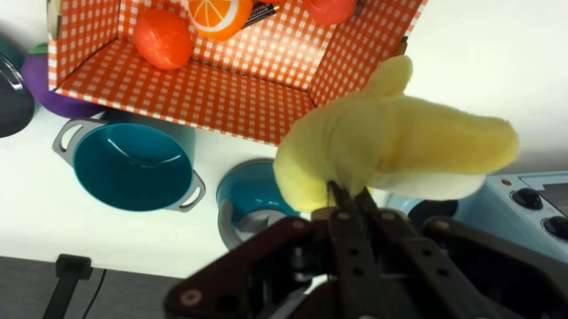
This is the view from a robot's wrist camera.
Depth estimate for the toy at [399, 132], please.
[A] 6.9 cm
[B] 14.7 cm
[B]
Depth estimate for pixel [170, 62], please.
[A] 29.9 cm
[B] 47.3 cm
[A]
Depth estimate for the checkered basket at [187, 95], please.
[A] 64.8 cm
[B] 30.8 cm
[B]
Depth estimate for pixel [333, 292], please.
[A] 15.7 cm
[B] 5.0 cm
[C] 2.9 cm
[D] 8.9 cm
[D]
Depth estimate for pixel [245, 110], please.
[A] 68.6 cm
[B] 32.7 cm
[B]
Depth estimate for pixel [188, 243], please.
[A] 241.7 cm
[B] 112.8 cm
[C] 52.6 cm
[C]
